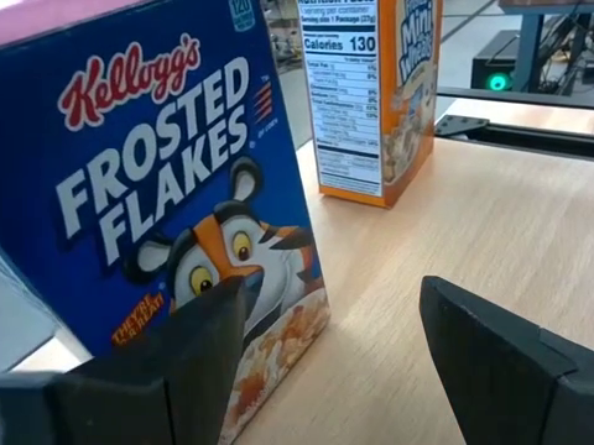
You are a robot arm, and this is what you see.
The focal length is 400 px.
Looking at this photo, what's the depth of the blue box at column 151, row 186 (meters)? 0.080 m.
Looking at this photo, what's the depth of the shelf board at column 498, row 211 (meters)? 0.192 m.
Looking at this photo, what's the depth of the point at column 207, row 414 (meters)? 0.076 m.
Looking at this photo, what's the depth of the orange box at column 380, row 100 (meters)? 0.172 m.
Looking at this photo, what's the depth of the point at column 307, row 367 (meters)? 0.144 m.
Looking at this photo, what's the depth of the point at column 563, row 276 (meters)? 0.156 m.
